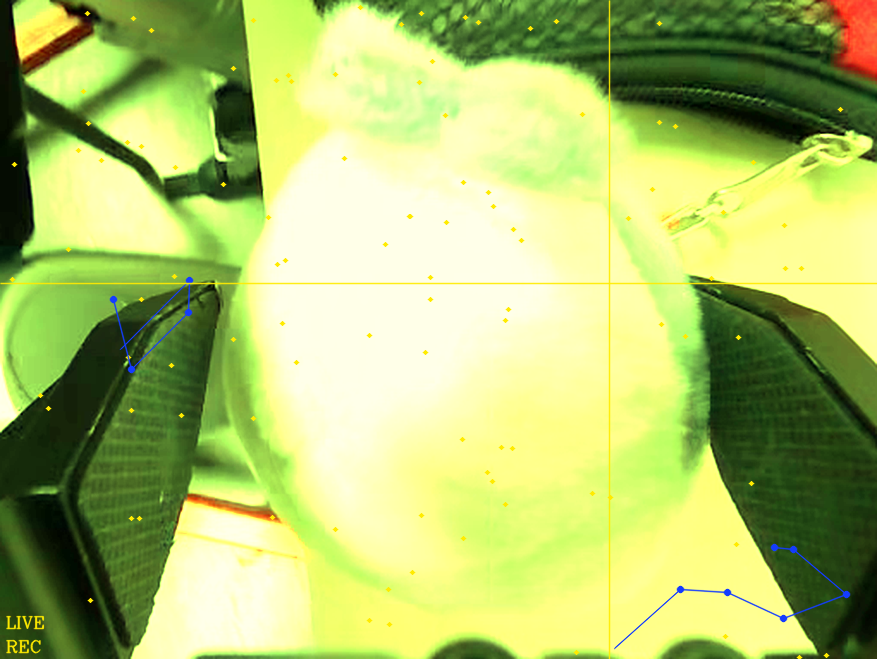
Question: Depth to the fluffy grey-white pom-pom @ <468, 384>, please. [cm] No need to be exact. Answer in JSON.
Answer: {"answer_cm": 8}

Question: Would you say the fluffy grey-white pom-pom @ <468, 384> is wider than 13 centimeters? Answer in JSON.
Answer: {"answer": false}

